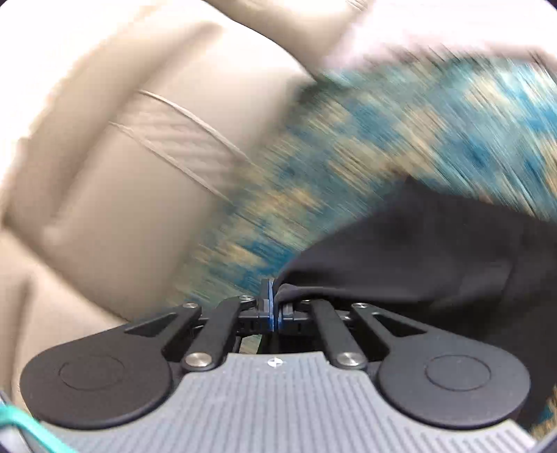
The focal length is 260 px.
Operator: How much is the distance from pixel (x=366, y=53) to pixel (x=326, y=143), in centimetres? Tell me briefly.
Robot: Pixel (x=326, y=143) lies at a distance from pixel (x=366, y=53) of about 32.0 centimetres.
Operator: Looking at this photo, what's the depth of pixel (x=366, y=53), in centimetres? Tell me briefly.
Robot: Pixel (x=366, y=53) has a depth from the camera of 45.0 centimetres.
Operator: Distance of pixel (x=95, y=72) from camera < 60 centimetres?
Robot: yes
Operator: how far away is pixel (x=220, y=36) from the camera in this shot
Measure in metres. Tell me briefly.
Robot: Pixel (x=220, y=36) lies at roughly 0.442 metres from the camera.
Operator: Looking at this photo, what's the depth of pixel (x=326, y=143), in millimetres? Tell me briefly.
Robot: The distance from the camera to pixel (x=326, y=143) is 319 millimetres.
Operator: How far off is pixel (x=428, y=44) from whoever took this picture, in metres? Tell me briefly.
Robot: In this image, the depth of pixel (x=428, y=44) is roughly 0.325 metres.
